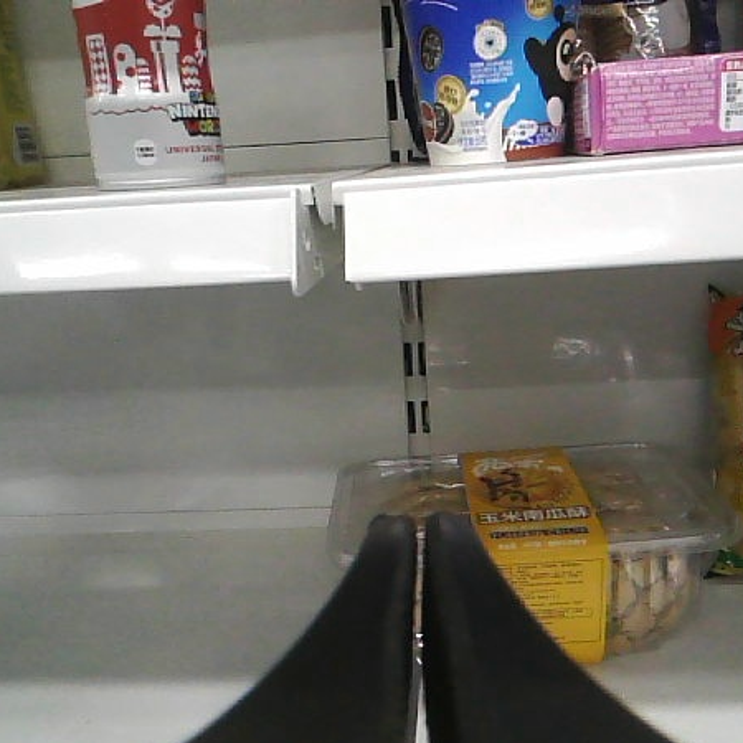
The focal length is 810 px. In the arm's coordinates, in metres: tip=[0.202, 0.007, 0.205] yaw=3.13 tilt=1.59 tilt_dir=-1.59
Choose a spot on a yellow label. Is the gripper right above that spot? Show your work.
Yellow label: pixel (537, 524)
Where the gripper would land: below the picture
Error right in the picture ≈ 0.062 m
Error up in the picture ≈ 0.306 m
Picture right, in the arm's axes = (cos(yaw), sin(yaw)) = (cos(3.13), sin(3.13)) = (-1.000, 0.012)
Picture up, in the arm's axes = (-sin(yaw), cos(yaw)) = (-0.012, -1.000)
Move = error right · picture right + error up · picture up = 0.062 · (-1.000, 0.012) + 0.306 · (-0.012, -1.000) = (-0.066, -0.305) m
Goal = tip + move = (0.202, 0.007) + (-0.066, -0.305) = (0.136, -0.298) m
Distance to move = √((-0.066)² + (-0.305)²) = 0.312 m
Lined up (within 0.02 m)? 0.312 ≥ 0.02, so no
